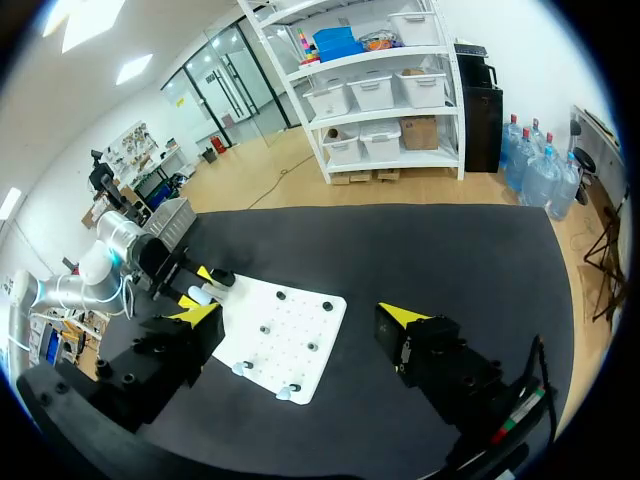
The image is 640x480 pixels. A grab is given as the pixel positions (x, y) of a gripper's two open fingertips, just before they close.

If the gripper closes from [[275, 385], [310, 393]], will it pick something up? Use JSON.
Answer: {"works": true}

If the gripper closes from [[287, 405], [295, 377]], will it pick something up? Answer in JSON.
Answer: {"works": true}

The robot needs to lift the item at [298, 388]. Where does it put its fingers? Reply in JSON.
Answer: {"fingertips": [[280, 387], [304, 395]]}

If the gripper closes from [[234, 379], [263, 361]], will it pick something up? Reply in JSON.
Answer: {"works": true}

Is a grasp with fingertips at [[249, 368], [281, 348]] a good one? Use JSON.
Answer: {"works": false, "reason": "finger_hits_object"}

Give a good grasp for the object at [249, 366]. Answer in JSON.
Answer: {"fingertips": [[231, 367], [265, 370]]}

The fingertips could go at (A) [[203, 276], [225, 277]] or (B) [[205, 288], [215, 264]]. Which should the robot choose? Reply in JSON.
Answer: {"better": "B", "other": "too_narrow"}

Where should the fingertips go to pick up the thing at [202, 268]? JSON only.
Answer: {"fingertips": [[208, 288], [217, 265]]}

